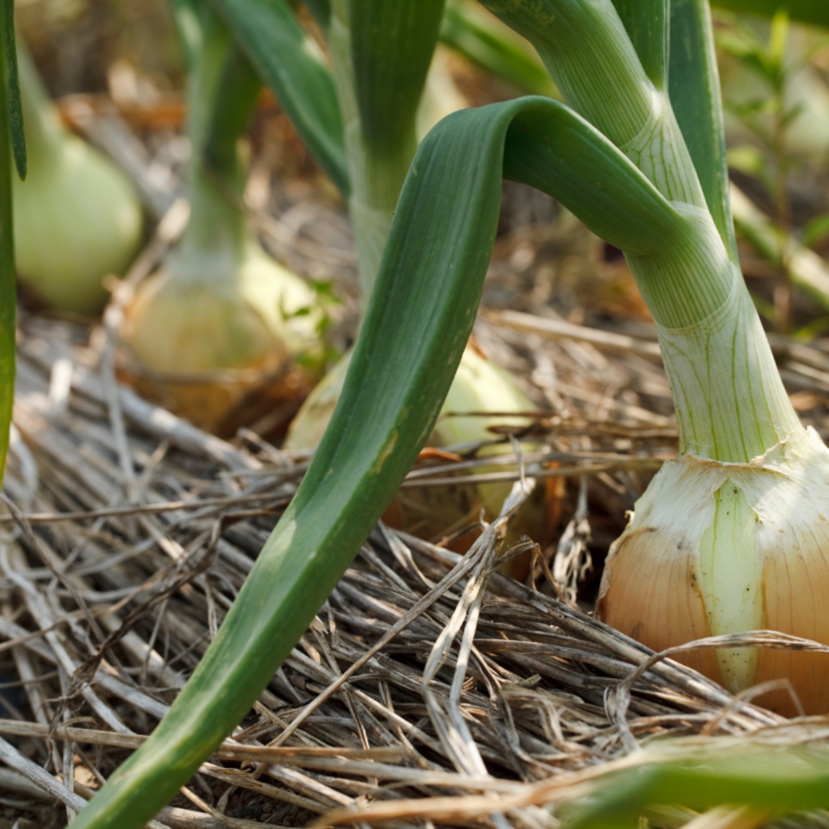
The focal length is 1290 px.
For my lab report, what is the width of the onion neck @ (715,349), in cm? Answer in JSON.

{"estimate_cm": 2.9}

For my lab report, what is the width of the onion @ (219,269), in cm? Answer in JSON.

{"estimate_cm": 7.2}

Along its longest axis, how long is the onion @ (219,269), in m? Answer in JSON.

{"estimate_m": 0.182}

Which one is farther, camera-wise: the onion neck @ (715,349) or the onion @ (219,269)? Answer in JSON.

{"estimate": "onion"}

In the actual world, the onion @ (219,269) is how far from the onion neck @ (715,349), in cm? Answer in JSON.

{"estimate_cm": 26.4}

